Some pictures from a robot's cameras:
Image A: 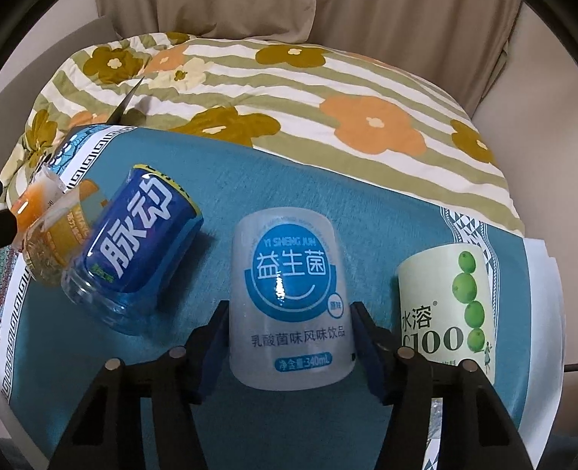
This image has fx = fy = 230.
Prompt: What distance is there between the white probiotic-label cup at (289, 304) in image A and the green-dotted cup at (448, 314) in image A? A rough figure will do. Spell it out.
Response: Eight centimetres.

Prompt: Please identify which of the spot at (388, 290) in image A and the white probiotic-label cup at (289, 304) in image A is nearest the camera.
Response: The white probiotic-label cup at (289, 304) in image A.

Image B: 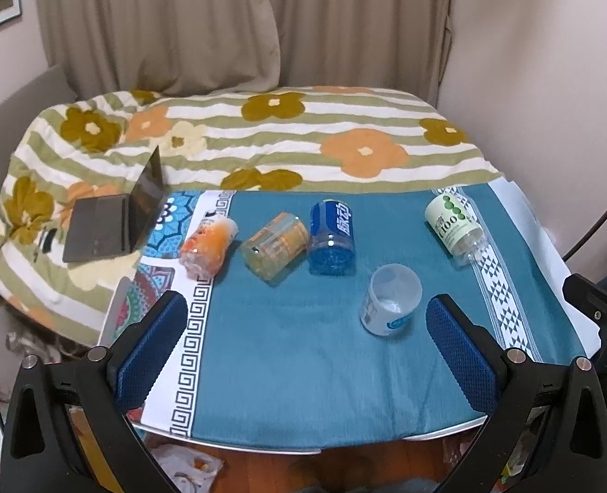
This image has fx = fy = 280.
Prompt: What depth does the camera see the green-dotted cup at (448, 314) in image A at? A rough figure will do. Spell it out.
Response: Nine centimetres.

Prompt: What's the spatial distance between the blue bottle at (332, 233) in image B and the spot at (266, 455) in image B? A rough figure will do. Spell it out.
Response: Twenty-nine centimetres.

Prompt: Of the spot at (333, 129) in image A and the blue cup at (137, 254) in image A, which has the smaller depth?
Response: The blue cup at (137, 254) in image A.

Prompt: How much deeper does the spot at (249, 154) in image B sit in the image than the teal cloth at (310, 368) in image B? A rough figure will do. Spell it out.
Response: Fifty-eight centimetres.

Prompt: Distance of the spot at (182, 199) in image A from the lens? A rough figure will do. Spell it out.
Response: Twelve centimetres.

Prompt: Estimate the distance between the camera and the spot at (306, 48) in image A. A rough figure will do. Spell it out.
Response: Seventy centimetres.

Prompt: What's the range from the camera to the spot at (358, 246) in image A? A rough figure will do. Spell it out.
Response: Seventeen centimetres.

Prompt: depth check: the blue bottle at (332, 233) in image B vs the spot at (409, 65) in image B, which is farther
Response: The spot at (409, 65) in image B.

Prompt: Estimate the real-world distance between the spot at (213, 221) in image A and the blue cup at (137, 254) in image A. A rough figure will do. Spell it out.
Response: Seven centimetres.

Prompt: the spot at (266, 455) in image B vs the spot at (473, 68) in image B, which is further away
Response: The spot at (473, 68) in image B.

